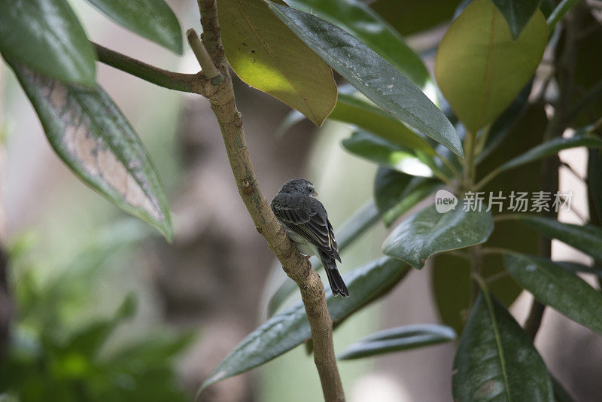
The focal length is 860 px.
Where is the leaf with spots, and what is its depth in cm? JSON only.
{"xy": [98, 146], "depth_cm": 60.6}
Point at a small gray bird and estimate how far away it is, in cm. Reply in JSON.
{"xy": [309, 226], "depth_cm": 69.8}
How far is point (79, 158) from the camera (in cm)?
58.9
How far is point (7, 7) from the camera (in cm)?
54.5
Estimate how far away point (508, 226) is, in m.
1.034
